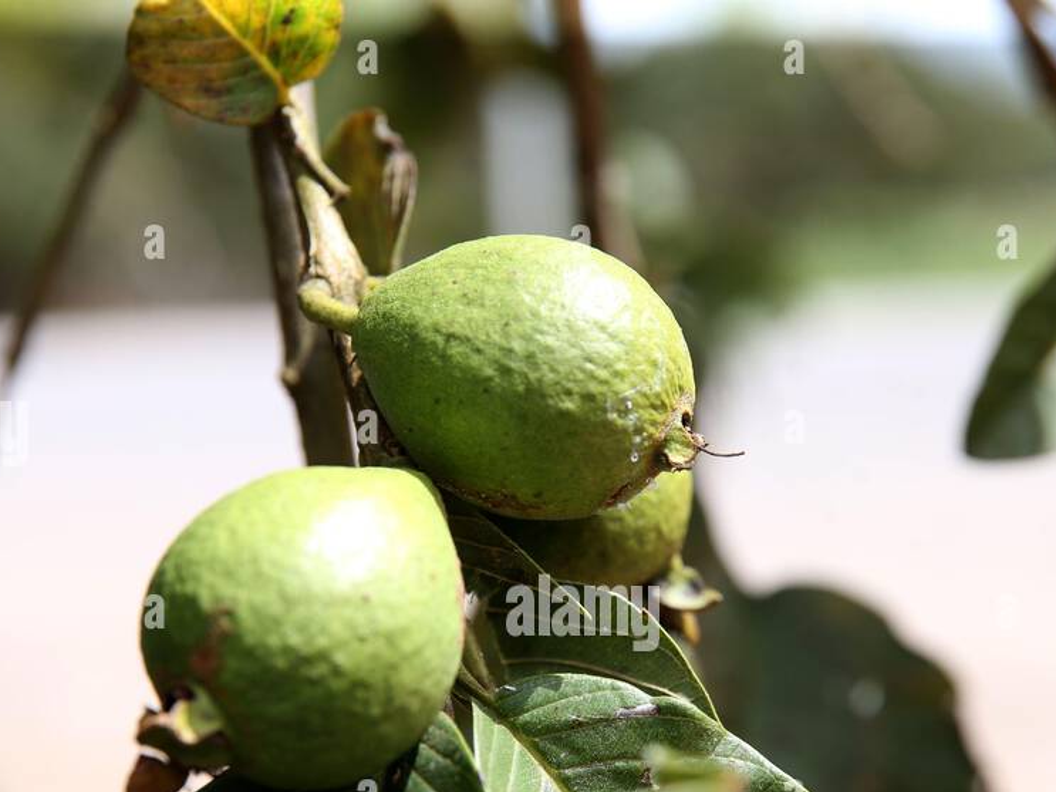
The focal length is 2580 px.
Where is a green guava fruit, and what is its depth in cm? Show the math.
Pixel: (528, 374)
Edge pixels: (303, 296), (701, 441)
Span in the image = √((701 − 303)² + (441 − 296)²) = 424 px
True span ≈ 5.3 cm
Distance from the camera = focal length × true span ÷ span in the image = 2580 × 5.3 ÷ 424 = 32.2 cm
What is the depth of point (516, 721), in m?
0.331
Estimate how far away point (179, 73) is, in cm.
34.3
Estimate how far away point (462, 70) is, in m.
0.660
